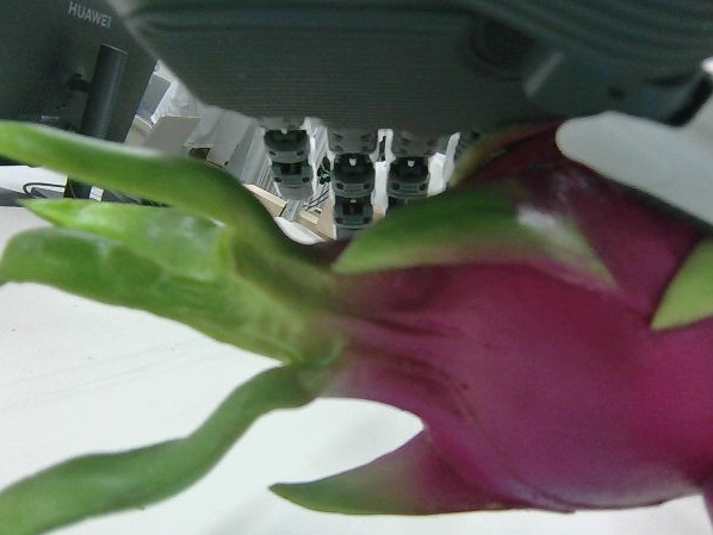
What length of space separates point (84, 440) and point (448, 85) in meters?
0.432

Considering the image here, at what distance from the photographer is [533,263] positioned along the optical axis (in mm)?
100

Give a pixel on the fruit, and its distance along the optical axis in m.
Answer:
(540, 384), 0.109 m

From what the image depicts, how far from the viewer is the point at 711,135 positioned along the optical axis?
7.9cm

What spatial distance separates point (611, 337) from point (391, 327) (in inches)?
1.64

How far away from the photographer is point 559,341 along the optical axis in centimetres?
10.5

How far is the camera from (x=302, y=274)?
119mm

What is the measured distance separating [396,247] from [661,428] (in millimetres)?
62

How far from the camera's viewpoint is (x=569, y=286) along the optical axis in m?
0.101

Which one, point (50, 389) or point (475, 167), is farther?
point (50, 389)

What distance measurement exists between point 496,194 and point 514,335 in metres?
0.028

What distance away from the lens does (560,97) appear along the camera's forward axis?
0.268ft

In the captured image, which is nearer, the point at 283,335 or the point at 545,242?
the point at 545,242

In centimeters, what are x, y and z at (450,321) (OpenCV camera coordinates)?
(1.9, 1.1, 11.1)

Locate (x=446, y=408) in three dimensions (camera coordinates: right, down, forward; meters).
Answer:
(0.019, 0.030, 0.120)

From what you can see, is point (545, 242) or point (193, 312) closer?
point (545, 242)

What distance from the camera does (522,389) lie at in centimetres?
11.1

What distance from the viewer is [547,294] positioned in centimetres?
10.3
